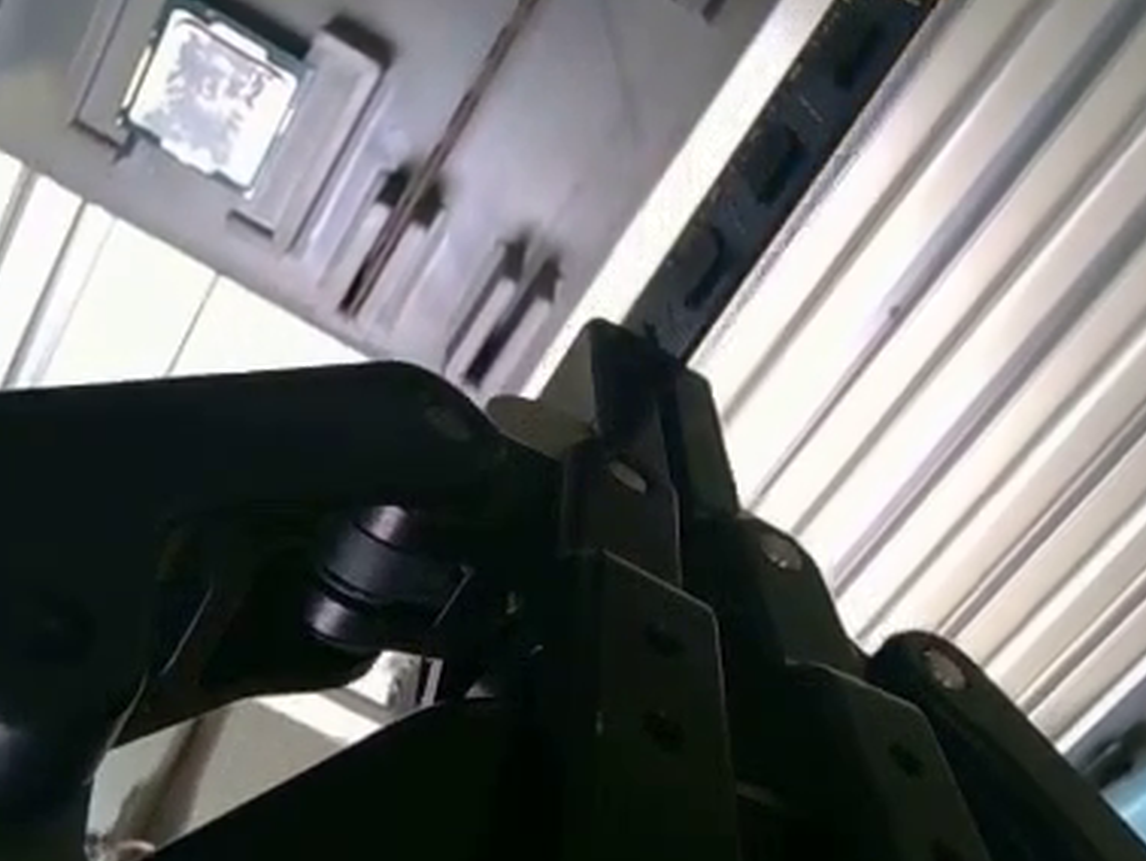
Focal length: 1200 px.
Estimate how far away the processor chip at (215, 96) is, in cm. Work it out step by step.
Real span ≈ 3.5 cm
Opposite edges: (147, 62), (283, 130)
Span in pixels = sqrt((283 - 147)^2 + (130 - 62)^2) = 152 px
Depth = focal length * real span / span in pixels = 1200 * 3.5 / 152 = 27.6 cm
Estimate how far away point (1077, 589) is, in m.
0.36
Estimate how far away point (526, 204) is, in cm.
30.5
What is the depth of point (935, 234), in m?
0.32
